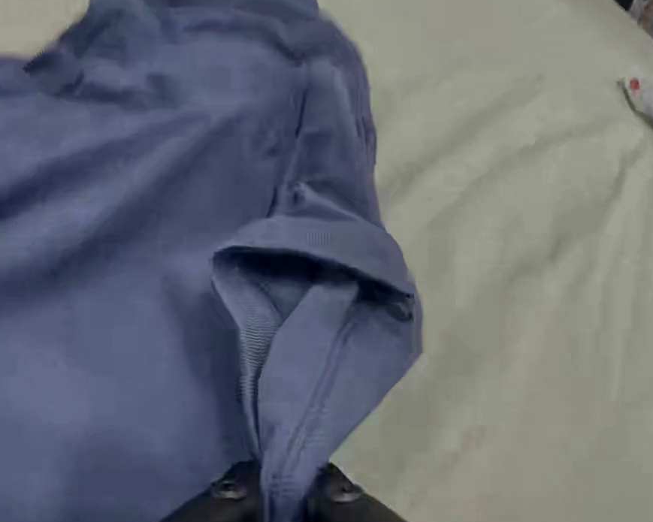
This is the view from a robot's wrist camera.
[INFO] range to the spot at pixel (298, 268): 7.9 inches.
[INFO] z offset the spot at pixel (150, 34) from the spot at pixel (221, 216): 2.1 inches.
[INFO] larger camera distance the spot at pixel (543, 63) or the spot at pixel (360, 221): The spot at pixel (543, 63).
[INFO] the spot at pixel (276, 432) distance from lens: 5.7 inches.
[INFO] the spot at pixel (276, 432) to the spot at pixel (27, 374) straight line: 5.1 inches.
